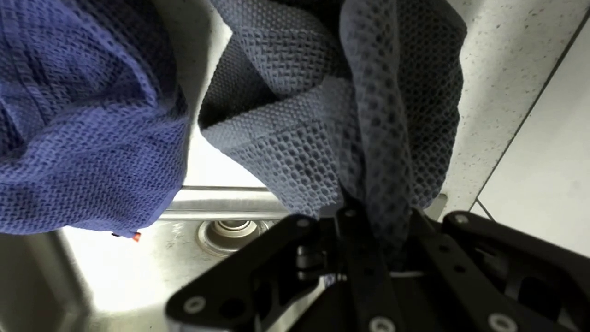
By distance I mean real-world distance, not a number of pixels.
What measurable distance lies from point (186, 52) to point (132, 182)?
0.116m

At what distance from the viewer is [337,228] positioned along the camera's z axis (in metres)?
0.114

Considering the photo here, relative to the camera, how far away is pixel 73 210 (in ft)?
0.842

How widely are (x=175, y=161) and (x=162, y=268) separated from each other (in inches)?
13.45

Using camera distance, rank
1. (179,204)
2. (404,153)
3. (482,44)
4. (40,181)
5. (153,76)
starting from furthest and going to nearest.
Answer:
(179,204), (482,44), (40,181), (153,76), (404,153)

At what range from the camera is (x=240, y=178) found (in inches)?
12.46

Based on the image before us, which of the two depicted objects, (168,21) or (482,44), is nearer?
(168,21)

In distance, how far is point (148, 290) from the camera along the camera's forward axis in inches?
22.60

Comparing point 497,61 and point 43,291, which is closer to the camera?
point 497,61

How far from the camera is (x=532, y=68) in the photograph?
11.06 inches

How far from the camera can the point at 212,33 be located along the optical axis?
234mm

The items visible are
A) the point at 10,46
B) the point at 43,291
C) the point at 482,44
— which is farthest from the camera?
the point at 43,291

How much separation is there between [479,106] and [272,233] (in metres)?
0.262

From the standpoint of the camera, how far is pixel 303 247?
113mm

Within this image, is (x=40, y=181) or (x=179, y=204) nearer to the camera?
(x=40, y=181)

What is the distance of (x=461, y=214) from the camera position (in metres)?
0.123

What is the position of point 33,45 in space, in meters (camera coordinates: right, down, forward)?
(-0.163, -0.072, 0.207)

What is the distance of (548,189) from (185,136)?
1.093 feet

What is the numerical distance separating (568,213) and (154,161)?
0.355 m

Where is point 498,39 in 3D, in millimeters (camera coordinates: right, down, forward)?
(157, -95, 263)

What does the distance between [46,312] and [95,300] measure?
0.068m

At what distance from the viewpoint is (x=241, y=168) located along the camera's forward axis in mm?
309

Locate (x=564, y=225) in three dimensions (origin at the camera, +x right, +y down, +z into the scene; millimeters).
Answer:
(236, 56, 298)
